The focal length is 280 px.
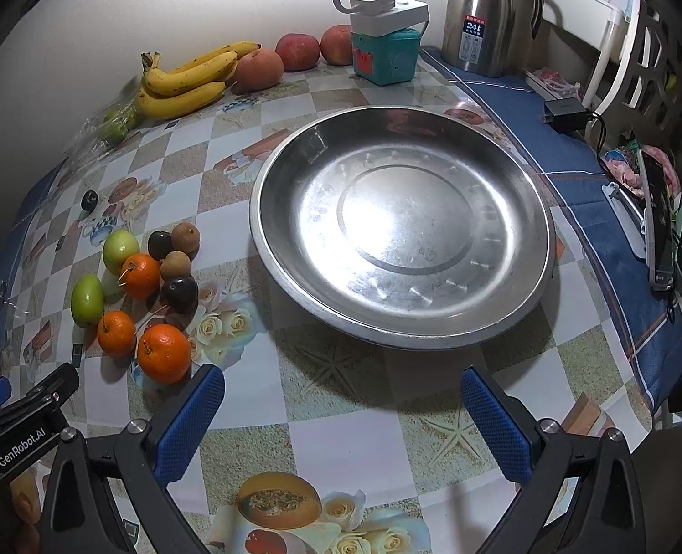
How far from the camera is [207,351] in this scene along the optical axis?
0.178 meters

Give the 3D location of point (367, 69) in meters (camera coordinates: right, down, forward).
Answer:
(0.037, -0.297, 0.317)

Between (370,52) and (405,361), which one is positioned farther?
(370,52)

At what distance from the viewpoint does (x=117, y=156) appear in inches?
12.21

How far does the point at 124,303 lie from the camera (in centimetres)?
19.8

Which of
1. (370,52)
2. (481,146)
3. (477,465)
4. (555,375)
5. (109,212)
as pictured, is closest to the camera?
(477,465)

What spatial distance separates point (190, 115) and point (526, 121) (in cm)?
49.8

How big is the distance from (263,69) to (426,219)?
12.61 inches

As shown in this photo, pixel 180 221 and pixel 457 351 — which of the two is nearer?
pixel 457 351

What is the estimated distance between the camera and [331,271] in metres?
0.199

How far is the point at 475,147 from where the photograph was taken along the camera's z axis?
229mm

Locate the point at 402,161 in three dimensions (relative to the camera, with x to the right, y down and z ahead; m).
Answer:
(0.059, -0.111, 0.248)

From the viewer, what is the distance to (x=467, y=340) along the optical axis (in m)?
0.140

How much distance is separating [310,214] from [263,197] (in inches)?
1.71

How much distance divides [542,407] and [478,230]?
14.9 cm

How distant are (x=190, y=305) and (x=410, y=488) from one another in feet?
0.635

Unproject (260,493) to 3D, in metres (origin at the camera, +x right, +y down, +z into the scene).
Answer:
(-0.050, 0.134, 0.129)

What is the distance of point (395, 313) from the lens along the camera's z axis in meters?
0.182

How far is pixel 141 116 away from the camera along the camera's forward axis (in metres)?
0.349

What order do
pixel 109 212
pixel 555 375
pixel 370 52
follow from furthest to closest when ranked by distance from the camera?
1. pixel 370 52
2. pixel 109 212
3. pixel 555 375

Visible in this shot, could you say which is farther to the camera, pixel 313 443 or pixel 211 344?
pixel 211 344

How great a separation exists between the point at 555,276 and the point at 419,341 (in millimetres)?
152

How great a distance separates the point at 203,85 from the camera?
0.316 m
